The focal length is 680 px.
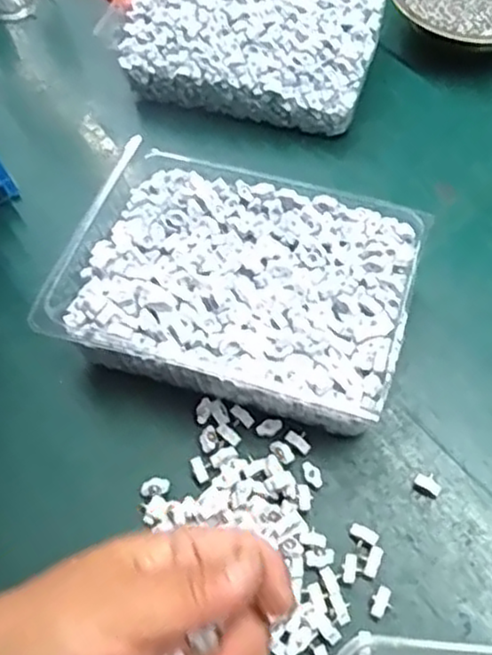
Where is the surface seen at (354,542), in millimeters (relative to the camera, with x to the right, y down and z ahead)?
(54, 105, 340)

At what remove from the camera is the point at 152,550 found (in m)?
0.270

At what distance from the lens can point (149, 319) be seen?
353mm

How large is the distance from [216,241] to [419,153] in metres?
0.164

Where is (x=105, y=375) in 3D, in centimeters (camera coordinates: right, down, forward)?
(-7.9, 2.7, 39.7)

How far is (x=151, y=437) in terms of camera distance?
380 millimetres

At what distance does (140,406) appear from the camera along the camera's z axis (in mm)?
388

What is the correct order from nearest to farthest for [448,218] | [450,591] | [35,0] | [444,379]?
[450,591] → [444,379] → [448,218] → [35,0]

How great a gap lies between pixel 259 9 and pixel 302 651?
38.7 centimetres

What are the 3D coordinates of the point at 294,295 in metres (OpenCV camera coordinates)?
(0.026, -0.017, 0.364)

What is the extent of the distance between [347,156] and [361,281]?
0.436ft

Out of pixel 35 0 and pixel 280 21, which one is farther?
pixel 35 0

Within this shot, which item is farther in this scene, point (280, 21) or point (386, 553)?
point (280, 21)

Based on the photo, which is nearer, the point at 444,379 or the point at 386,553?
the point at 386,553

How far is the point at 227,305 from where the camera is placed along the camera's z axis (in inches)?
14.22

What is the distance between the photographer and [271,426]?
367 millimetres

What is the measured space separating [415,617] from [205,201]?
24.2 centimetres

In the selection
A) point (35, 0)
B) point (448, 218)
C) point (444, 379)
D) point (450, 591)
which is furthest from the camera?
point (35, 0)

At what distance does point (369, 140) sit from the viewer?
0.461 meters

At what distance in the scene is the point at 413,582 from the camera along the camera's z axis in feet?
1.086

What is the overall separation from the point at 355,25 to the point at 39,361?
0.987ft

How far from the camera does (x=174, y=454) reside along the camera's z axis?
1.213 feet

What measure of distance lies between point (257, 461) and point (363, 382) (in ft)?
0.229
